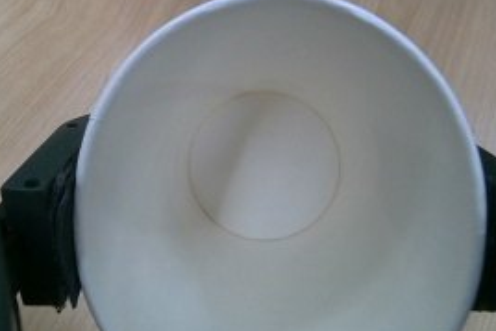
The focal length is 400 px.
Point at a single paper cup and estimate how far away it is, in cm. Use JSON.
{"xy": [278, 189], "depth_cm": 11.4}
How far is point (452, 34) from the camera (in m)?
0.24
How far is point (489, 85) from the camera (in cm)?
23.3
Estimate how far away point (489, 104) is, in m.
0.23
